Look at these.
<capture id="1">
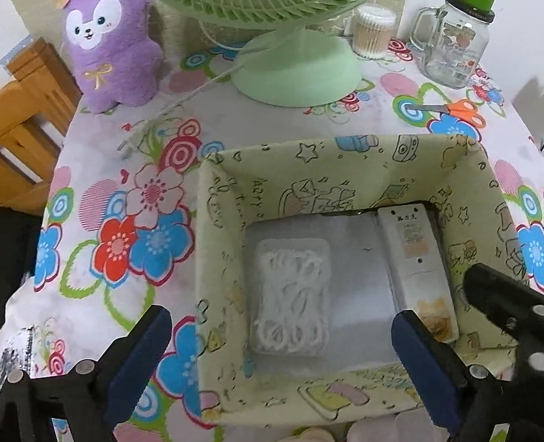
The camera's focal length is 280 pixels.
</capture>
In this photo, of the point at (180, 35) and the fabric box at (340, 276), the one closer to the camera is the fabric box at (340, 276).
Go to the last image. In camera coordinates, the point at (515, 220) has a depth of 0.234 metres.
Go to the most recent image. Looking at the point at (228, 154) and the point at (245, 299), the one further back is the point at (245, 299).
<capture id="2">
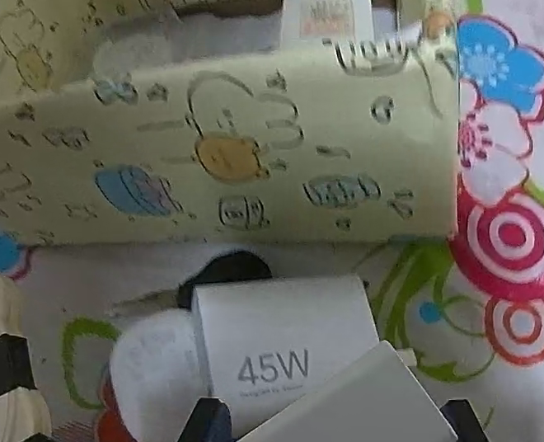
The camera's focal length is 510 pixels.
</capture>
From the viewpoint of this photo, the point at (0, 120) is 0.142 metres away.
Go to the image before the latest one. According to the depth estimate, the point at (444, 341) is 0.172 metres from the camera.
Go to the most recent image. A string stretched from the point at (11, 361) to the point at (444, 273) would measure 0.156 metres.
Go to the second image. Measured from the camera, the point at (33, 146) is 0.151 metres away.
